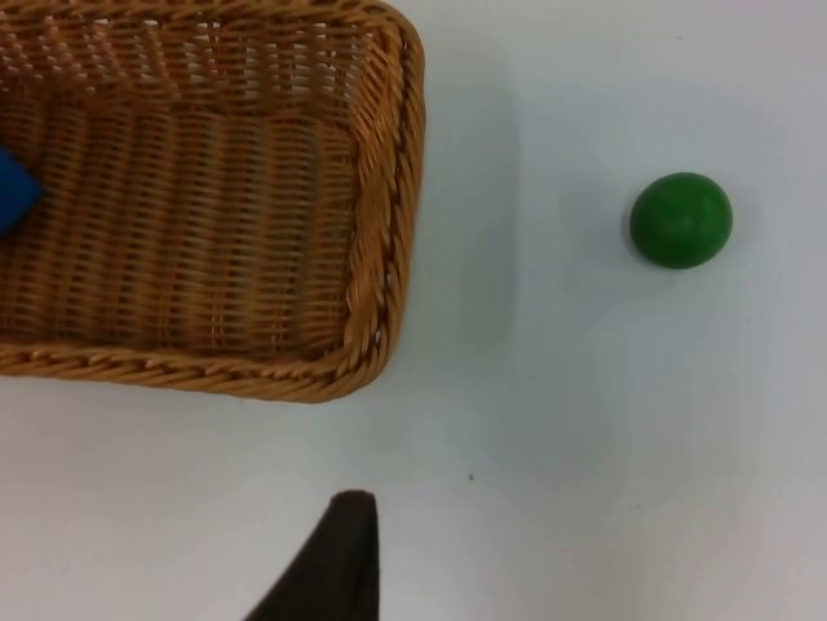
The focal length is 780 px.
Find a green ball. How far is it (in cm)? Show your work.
Position in the image: (681, 214)
Endpoints: (648, 188), (713, 254)
Apparent size = √((713 - 648)² + (254 - 188)²) = 93 px
Actual size ≈ 4.1 cm
Depth = focal length · actual size / apparent size = 780 · 4.1 / 93 = 34.4 cm
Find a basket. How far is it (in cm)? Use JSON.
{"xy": [222, 149], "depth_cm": 39.2}
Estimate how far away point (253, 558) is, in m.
0.34
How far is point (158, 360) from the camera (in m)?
0.31
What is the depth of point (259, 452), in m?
0.36
